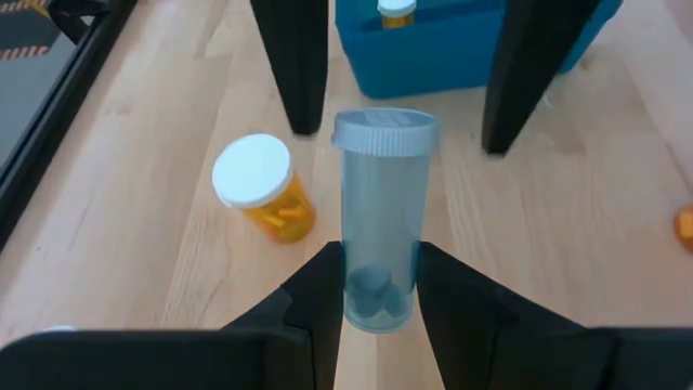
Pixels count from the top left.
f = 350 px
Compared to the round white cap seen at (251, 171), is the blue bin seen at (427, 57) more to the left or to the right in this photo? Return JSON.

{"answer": "right"}

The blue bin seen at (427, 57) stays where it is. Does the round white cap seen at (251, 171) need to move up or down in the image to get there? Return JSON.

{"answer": "up"}

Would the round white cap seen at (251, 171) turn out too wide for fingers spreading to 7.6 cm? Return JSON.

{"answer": false}

